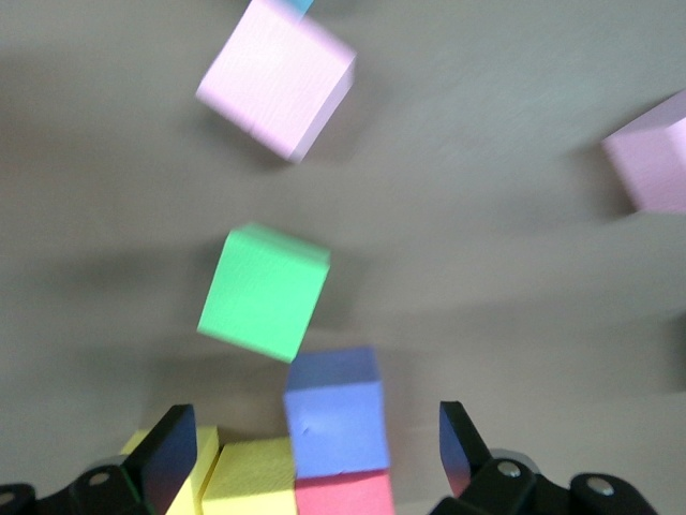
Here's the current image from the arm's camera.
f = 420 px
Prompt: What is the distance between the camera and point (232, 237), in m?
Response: ~0.231 meters

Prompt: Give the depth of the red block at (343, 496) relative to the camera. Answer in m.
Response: ~0.262 meters

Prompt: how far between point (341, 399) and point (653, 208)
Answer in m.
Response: ~0.251 meters

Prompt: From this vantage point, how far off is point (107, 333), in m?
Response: ~0.304 meters

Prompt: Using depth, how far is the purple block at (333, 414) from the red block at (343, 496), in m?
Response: ~0.056 meters

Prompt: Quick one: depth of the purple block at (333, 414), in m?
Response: ~0.254 meters

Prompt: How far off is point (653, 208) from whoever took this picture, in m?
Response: ~0.287 meters

